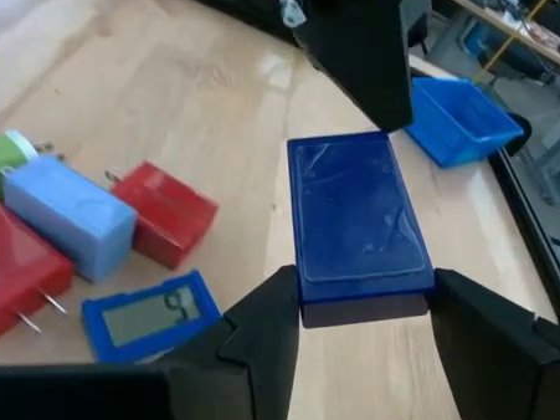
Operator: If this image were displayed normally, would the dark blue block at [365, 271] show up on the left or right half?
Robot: Right.
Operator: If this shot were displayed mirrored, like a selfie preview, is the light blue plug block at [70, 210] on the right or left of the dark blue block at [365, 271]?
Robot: Right.
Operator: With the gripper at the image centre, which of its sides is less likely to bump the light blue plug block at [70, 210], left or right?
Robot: Right.
